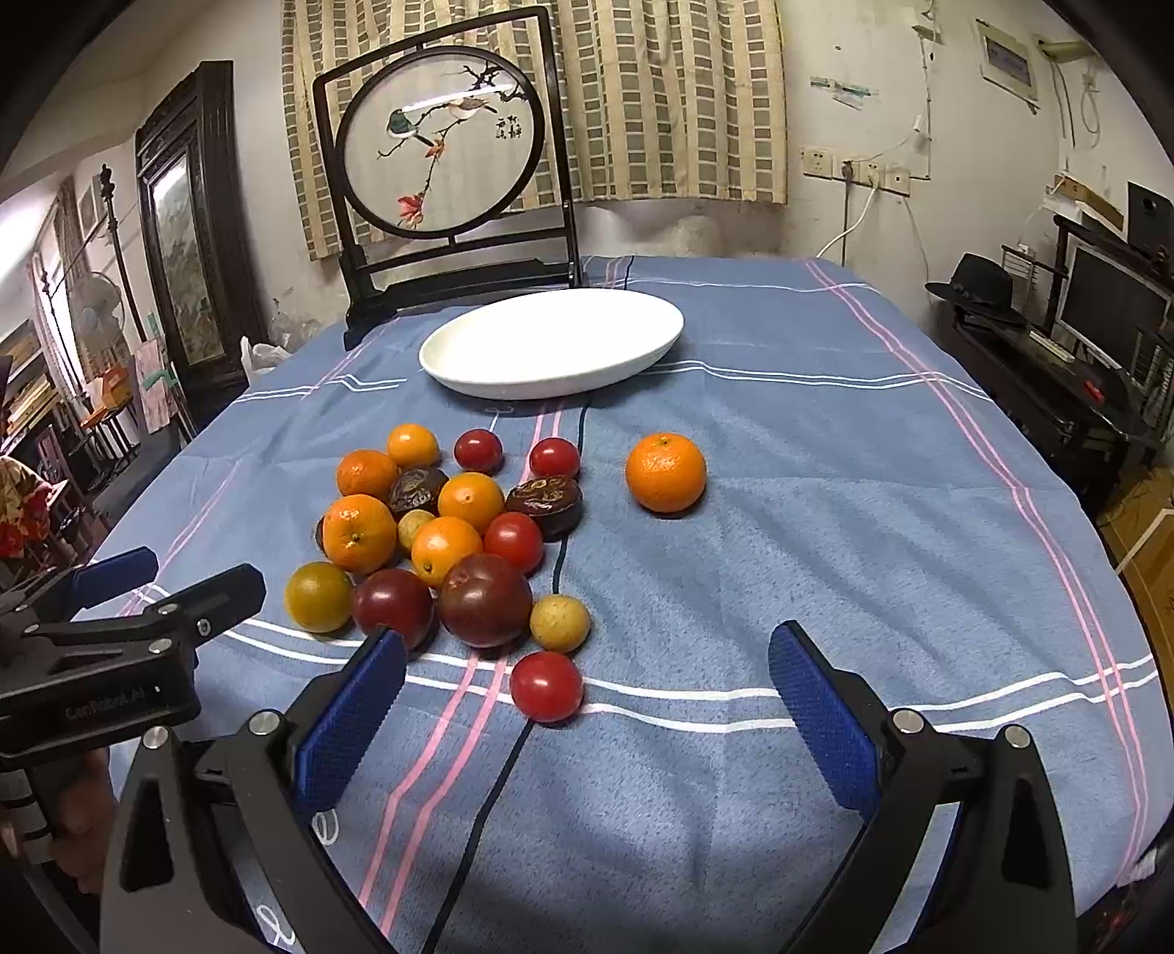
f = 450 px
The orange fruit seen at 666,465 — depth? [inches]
9.2
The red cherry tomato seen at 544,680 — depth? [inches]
6.1
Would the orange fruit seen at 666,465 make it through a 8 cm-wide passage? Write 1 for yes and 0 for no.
1
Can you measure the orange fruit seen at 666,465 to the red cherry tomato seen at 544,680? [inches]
5.0
